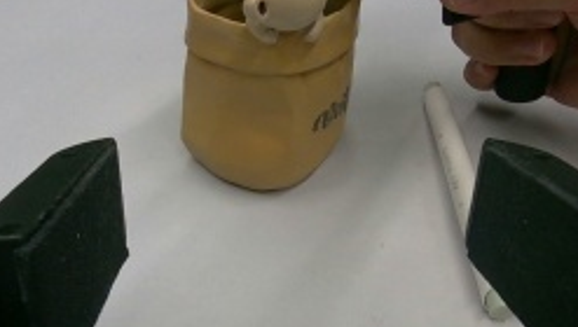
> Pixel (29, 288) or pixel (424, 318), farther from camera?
pixel (424, 318)
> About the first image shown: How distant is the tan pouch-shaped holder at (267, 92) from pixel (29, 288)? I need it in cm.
14.2
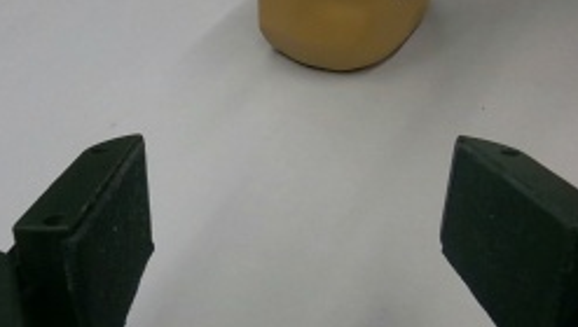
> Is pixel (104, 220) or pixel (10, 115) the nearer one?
pixel (104, 220)
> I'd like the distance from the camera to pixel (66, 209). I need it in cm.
7.8
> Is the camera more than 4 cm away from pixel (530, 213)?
yes
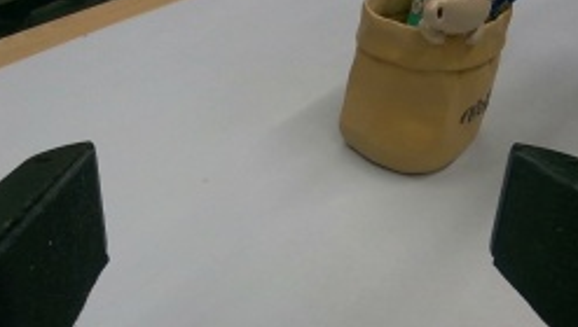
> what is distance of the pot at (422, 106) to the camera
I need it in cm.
25.1
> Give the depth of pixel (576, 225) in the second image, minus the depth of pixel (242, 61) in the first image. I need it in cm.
-11.8
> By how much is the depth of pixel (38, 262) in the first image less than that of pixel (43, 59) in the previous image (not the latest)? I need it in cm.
20.1
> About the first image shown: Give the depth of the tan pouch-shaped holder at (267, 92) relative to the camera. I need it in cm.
20.1
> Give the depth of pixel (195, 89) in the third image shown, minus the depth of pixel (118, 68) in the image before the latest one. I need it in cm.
8.9
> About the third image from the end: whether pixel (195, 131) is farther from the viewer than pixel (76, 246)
yes
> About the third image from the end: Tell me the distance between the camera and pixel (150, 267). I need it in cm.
19.9
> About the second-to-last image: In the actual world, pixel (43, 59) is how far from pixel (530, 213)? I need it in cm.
26.4
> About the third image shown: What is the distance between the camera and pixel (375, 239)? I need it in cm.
23.9
